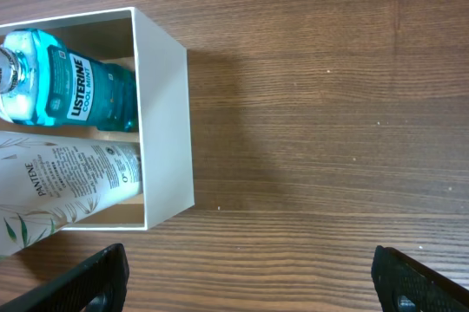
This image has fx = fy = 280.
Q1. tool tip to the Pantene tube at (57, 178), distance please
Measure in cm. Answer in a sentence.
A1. The gap from the gripper tips to the Pantene tube at (57, 178) is around 15.3 centimeters.

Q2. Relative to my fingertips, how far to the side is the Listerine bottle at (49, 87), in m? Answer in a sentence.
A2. Measured sideways from the fingers, the position of the Listerine bottle at (49, 87) is 0.163 meters left.

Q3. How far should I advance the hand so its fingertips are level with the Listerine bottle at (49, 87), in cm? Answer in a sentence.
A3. Ignoring sideways offset, the Listerine bottle at (49, 87) is ahead of the fingertips along the approach axis by 14.7 centimeters.

